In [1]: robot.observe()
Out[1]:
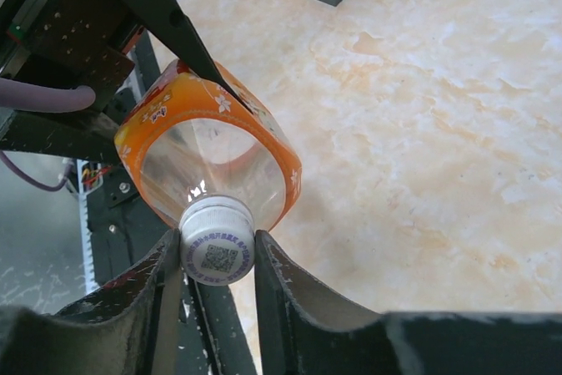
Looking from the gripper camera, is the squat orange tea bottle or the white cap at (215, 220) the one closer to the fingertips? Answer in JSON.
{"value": "white cap"}
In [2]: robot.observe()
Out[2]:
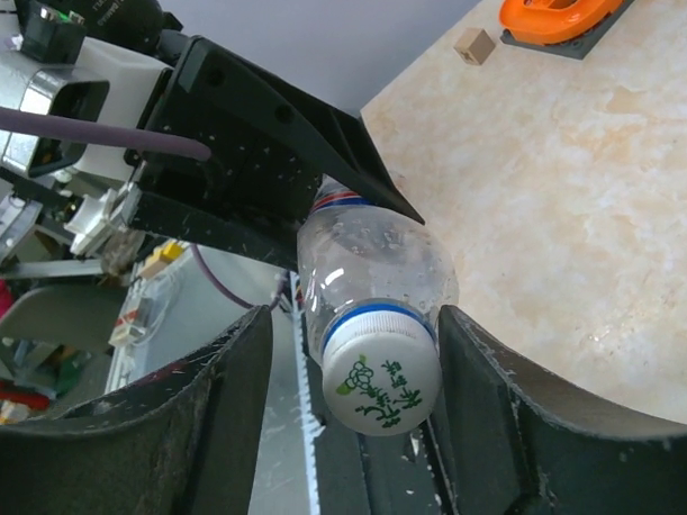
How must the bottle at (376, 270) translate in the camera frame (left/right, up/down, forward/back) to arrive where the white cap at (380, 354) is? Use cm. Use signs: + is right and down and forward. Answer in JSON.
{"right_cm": 0.0, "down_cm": 2.0, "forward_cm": -3.6}
